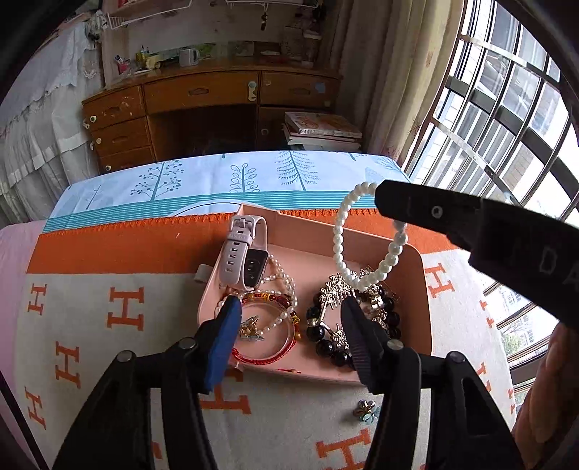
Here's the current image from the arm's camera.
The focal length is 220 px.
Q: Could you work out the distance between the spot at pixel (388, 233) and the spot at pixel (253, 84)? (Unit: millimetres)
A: roughly 813 millimetres
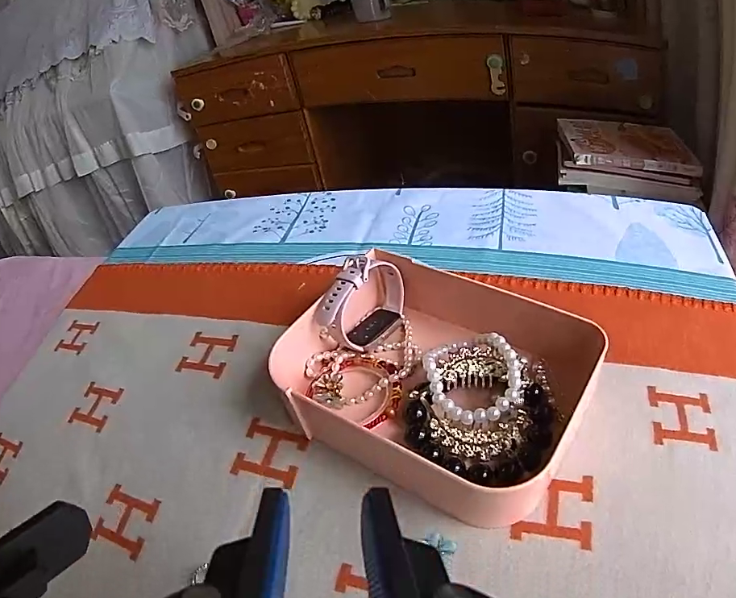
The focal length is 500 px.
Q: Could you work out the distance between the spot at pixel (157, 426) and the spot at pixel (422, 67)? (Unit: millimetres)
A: roughly 948 millimetres
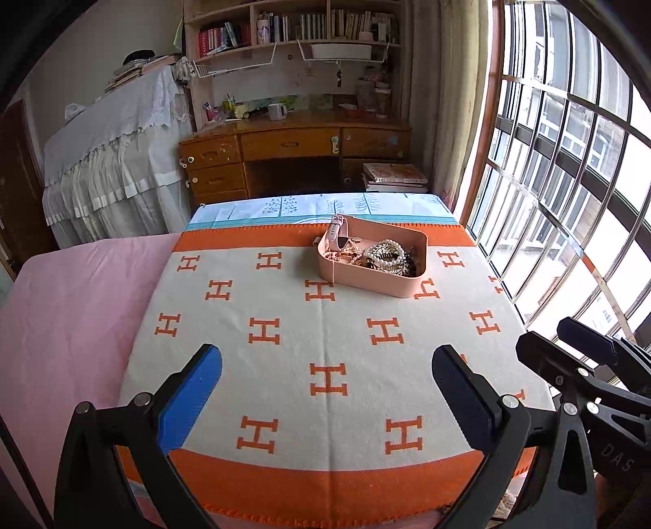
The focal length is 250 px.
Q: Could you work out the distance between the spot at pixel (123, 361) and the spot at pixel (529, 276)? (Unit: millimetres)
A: roughly 1192 millimetres
